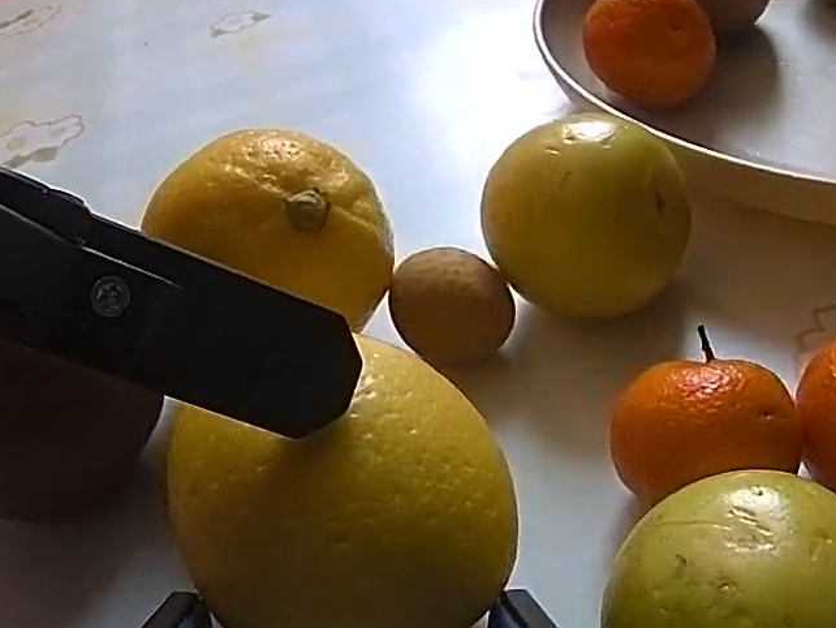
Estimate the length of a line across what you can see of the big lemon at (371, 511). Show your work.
Physical span ≈ 4.6 cm
Edge pixels: (192, 583), (503, 460)
Span in the image = √((503 - 192)² + (583 - 460)²) = 334 px
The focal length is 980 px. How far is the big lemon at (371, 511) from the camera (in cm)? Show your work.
Distance = focal length · physical span / span in the image = 980 · 4.6 / 334 = 13.5 cm
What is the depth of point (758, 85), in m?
0.274
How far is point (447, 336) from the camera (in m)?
0.213
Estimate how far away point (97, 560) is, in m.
0.206
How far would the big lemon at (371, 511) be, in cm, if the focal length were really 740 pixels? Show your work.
Distance = focal length · physical span / span in the image = 740 · 4.6 / 334 = 10.2 cm
